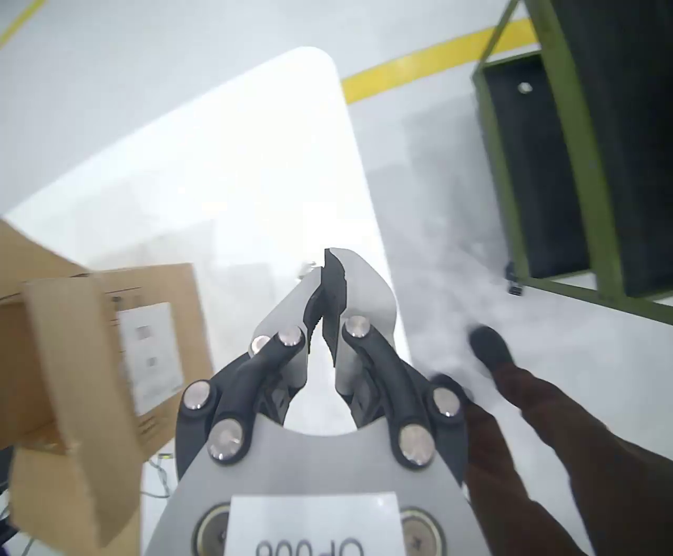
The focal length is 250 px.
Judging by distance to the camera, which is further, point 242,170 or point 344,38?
point 344,38

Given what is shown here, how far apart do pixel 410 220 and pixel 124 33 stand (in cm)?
169.0

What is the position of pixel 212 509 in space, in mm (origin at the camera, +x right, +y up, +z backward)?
(-23, -48, -47)

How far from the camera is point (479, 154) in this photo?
33.42 inches

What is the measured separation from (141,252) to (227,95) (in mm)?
308

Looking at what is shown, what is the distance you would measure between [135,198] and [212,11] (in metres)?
1.20

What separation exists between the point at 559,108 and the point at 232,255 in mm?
679

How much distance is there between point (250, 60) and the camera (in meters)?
1.02

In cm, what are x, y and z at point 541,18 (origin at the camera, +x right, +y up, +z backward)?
(41.8, 48.3, -41.7)

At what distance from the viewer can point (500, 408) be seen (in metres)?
0.89

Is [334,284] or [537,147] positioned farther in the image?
[537,147]

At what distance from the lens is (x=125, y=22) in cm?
113.7

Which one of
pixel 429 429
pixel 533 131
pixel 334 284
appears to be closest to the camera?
pixel 429 429

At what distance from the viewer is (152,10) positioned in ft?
3.61

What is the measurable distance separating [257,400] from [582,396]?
1.27 metres

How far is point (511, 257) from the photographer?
2.778 ft

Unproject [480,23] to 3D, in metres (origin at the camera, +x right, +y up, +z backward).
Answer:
(0.558, 0.883, -0.819)

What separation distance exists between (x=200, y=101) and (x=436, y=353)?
3.285 feet

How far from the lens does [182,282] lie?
0.40 m

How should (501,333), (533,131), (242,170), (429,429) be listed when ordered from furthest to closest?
1. (501,333)
2. (533,131)
3. (242,170)
4. (429,429)

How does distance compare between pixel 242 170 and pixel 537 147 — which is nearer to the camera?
pixel 242 170

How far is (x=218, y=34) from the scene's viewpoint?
1042 mm

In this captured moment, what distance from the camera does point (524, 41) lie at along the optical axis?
0.79 metres
